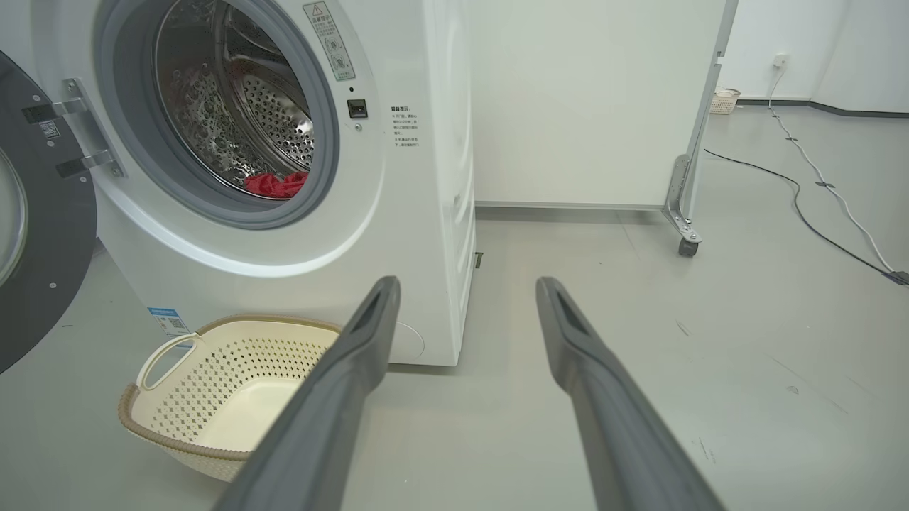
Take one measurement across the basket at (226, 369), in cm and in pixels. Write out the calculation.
Actual span ≈ 22.4 cm
Edge pixels: (166, 451), (267, 315)
Span in the image = √((267 − 166)² + (451 − 315)²) = 169 px
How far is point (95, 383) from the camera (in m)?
0.642
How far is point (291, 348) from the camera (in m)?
0.582
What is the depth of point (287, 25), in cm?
35.0
